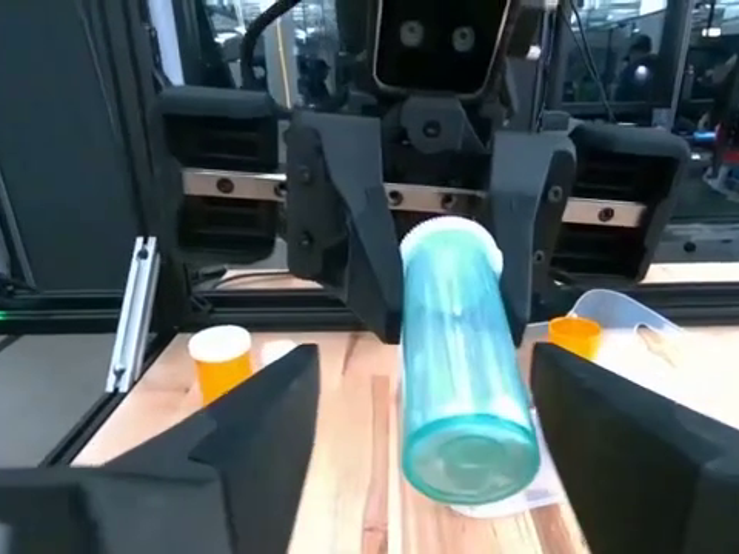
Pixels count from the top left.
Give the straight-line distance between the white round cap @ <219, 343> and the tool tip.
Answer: Approximately 30.0 cm.
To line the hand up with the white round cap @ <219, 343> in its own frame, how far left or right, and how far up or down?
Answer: Left by 13.7 cm / down by 12.3 cm.
